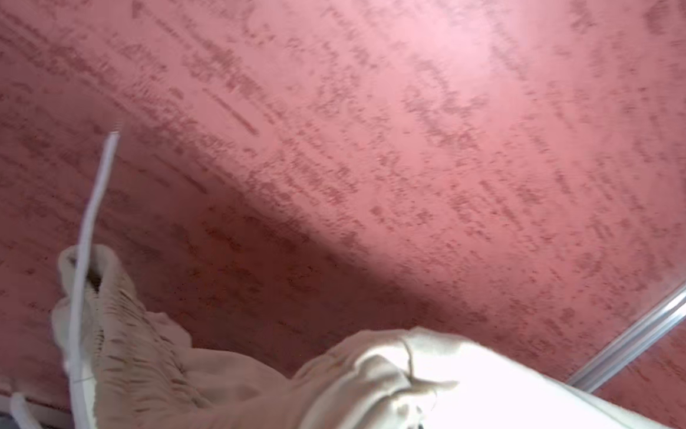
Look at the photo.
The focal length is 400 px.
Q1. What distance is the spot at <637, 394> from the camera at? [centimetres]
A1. Depth: 71.9 cm.

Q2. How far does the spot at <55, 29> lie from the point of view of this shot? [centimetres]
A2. It's roughly 38.3 cm from the lens.

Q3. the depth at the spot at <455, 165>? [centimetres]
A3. 49.0 cm from the camera.

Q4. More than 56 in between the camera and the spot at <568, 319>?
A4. no

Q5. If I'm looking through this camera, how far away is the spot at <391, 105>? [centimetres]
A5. I'd say 44.3 cm.

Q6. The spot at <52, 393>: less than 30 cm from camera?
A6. no

